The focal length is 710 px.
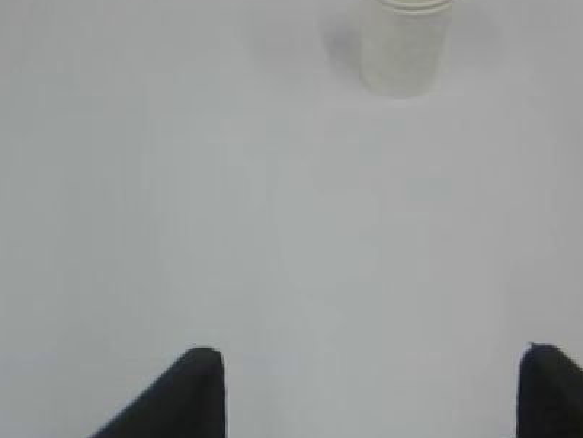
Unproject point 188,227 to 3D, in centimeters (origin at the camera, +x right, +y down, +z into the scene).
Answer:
(-6.2, 0.5, 44.0)

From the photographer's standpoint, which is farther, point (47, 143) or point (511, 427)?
point (47, 143)

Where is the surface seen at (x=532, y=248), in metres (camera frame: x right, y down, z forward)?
(0.146, 0.018, 0.421)

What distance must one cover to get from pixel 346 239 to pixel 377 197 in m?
0.038

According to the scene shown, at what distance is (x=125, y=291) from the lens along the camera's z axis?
1.363ft

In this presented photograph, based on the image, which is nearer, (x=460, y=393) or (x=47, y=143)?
(x=460, y=393)

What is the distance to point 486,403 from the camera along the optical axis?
36.6 cm

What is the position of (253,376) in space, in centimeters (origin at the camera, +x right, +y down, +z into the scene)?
(-2.0, 8.3, 38.2)

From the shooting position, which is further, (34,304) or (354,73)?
(354,73)

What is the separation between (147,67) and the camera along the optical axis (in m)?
0.522

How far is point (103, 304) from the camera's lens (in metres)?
0.411

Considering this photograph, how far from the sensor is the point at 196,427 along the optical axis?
0.340 feet

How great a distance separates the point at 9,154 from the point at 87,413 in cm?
18.9

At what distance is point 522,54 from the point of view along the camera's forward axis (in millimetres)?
521

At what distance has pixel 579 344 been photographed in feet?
1.256

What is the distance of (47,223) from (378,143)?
21.2 centimetres

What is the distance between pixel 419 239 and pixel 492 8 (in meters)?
0.231

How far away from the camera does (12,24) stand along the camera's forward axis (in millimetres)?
553

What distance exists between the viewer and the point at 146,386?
0.382 m

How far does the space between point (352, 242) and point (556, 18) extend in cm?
26.7

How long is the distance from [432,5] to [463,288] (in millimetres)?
170
